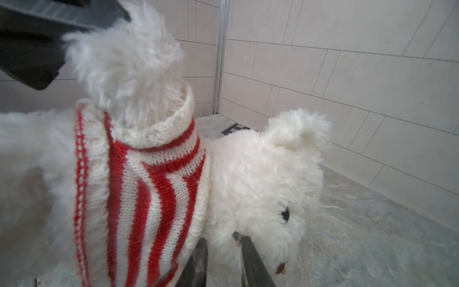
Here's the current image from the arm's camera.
Does moving the black eye at (286,213) a short way to the right in the image take it farther from the teddy bear at (118,187)?

yes

Of the two ends of the x-interval covering the black eye at (286,213) and the teddy bear at (118,187), which, left or right, is set by the black eye at (286,213)?

right

Should the camera pan left to bring the striped sweater at (142,182) to the centre of the shot?

yes

